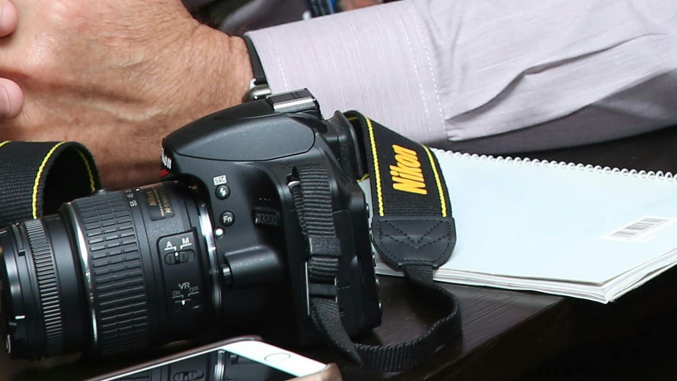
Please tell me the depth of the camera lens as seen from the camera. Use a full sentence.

The distance from the camera to the camera lens is 563 millimeters.

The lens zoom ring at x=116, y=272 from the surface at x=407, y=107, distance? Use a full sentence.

The real-world distance between the lens zoom ring at x=116, y=272 and the surface at x=407, y=107 is approximately 258 millimeters.

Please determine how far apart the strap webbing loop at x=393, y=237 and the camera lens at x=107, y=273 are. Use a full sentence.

As the crow flies, the strap webbing loop at x=393, y=237 to the camera lens at x=107, y=273 is 137 millimeters.

